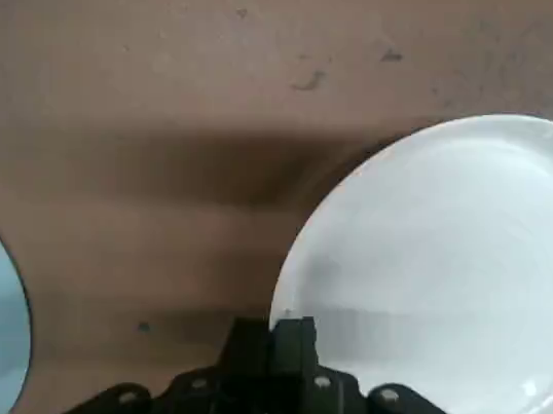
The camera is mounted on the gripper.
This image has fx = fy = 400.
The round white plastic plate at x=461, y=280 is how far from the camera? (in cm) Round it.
18 cm.
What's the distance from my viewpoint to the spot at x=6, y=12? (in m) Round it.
0.15 m.
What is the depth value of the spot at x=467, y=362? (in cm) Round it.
19 cm.
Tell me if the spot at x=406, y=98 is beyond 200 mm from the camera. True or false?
False.
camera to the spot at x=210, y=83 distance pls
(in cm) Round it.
16 cm.
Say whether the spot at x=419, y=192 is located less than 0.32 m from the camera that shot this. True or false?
True.
